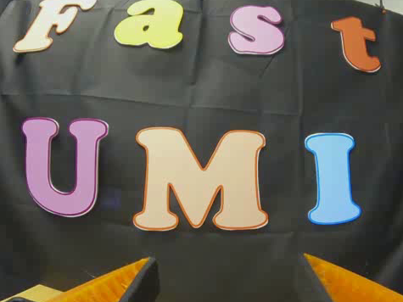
Question: Where along the depth axis is the black cloth wall at (x=212, y=273), counting from the camera in cm? A rough figure will do. Write numbers in words.
Answer: Sixty-six centimetres

Question: am i right that the surface at (x=27, y=19) is further from camera than the surface at (x=20, y=278)
(Y/N)
Answer: Y

Question: Which is closer to where the photo was taken from, the surface at (x=384, y=244) or the surface at (x=34, y=79)?
Answer: The surface at (x=384, y=244)

Question: How much distance lies between the black cloth wall at (x=212, y=273) and the surface at (x=125, y=125), point to point in cm? A rough figure will do. Write numbers in words.
Answer: Fifty-one centimetres

Question: What's the spatial distance between the surface at (x=27, y=19) and the surface at (x=11, y=147) in cm? A rough figure will do. Write numbers in words.
Answer: Sixty-four centimetres

Question: Estimate how far from the lens the surface at (x=11, y=147) is. I need it in cm. A rough figure will do. Write numbers in words.
Answer: Seventy-two centimetres

Question: Quick one: depth of the surface at (x=125, y=125) in cm? A rough figure will do. Write numbers in words.
Answer: Seventy-one centimetres

Question: What's the range from the camera to the surface at (x=50, y=197) in cm? A rough figure will do. Write numbers in words.
Answer: Seventy centimetres

